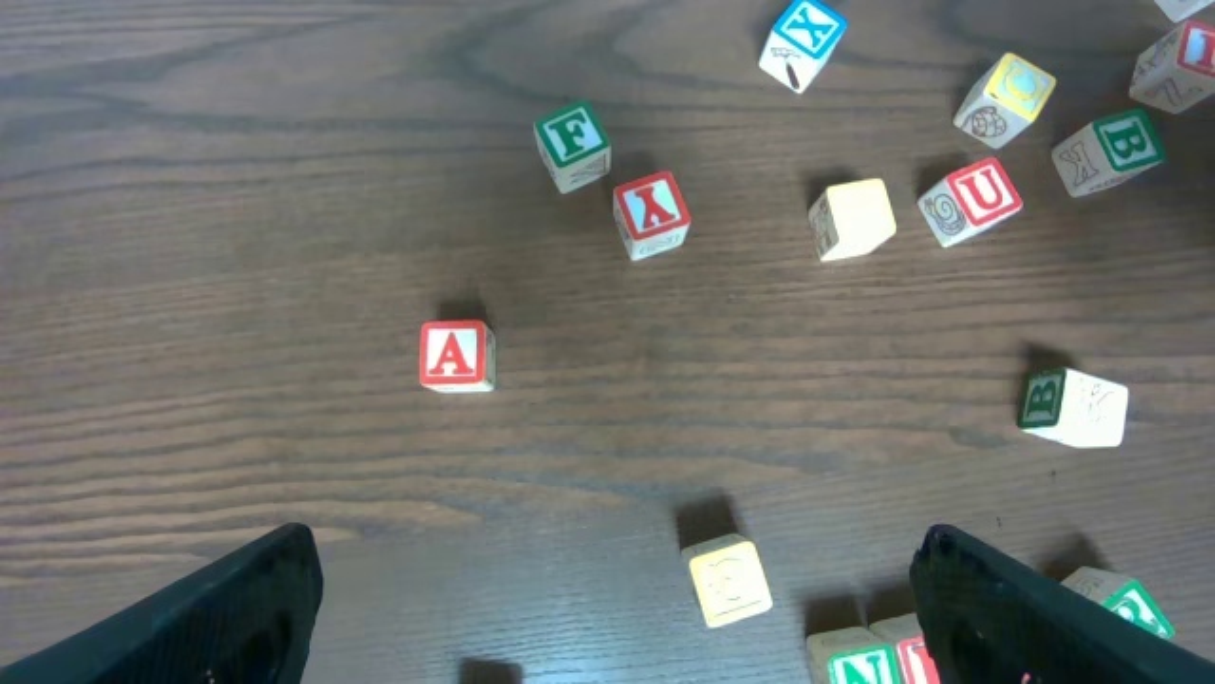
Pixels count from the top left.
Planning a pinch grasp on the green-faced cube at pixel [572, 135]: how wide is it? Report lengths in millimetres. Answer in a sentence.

The green-faced cube at pixel [572, 135] is roughly 34 mm across.

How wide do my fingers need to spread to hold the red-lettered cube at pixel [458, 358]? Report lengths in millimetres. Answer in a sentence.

To grasp the red-lettered cube at pixel [458, 358], the gripper must open about 34 mm.

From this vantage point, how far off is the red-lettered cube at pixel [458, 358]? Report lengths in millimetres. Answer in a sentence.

The red-lettered cube at pixel [458, 358] appears at a camera distance of 287 mm.

